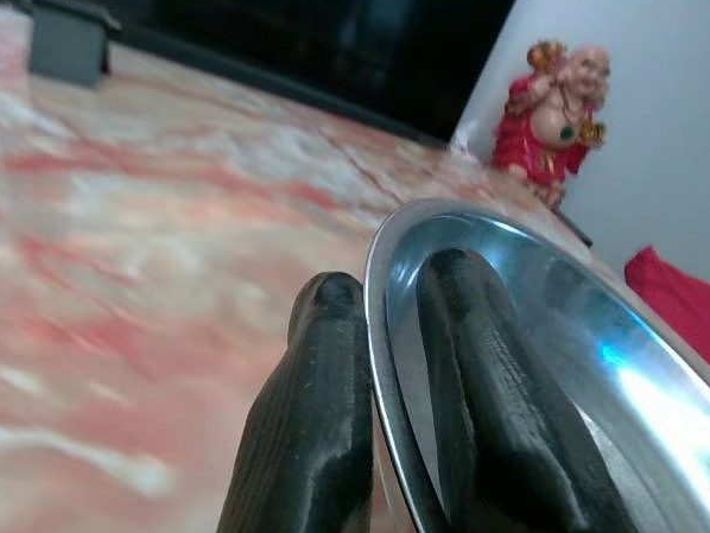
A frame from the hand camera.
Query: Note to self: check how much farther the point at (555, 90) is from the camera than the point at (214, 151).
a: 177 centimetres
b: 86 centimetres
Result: b
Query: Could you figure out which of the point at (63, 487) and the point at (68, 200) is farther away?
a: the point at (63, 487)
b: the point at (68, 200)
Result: b
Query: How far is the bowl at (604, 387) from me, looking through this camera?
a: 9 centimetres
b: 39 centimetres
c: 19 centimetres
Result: c
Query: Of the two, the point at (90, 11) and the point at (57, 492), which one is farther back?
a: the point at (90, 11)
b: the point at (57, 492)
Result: a
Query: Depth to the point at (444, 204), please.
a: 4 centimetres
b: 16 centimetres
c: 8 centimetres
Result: b
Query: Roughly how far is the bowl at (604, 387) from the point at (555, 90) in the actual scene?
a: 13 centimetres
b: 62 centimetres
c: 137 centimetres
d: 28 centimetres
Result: c
